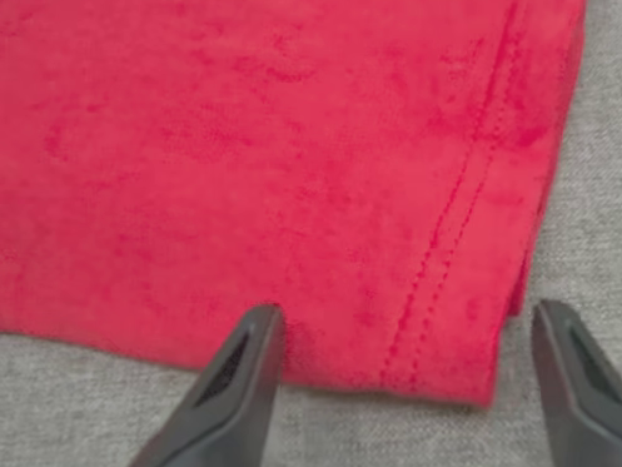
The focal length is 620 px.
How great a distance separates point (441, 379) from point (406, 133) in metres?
0.05

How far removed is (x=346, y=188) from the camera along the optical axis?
12.1 centimetres

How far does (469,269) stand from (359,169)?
3.1 centimetres

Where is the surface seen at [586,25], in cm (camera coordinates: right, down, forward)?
(6.7, -5.1, 14.4)

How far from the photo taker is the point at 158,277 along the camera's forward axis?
123mm

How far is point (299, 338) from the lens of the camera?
111mm

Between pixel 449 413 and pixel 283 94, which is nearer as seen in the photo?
pixel 449 413

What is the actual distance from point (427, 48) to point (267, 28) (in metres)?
0.04

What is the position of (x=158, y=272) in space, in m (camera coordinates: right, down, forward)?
(-0.029, 0.007, 0.123)

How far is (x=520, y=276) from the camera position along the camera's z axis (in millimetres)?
105

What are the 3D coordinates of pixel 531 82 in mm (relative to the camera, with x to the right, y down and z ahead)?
(45, -31, 123)

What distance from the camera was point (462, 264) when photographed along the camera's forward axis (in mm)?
107

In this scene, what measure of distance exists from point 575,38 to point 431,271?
0.206 feet

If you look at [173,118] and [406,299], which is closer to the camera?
[406,299]

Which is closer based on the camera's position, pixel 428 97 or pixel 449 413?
pixel 449 413

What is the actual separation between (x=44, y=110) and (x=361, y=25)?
0.231 feet

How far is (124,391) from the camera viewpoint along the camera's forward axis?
0.12 m

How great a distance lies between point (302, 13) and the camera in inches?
5.65

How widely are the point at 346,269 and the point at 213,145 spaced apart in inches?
1.58

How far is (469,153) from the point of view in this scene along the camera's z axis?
0.12m

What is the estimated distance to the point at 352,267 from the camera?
113 mm
